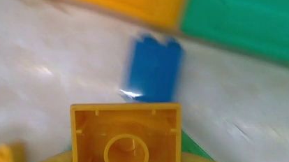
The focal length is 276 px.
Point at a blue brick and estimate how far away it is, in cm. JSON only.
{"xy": [155, 68], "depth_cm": 16.8}
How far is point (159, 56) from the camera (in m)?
0.168
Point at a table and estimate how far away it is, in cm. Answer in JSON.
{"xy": [3, 75], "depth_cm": 19.9}
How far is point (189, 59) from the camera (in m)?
0.180
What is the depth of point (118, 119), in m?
0.087
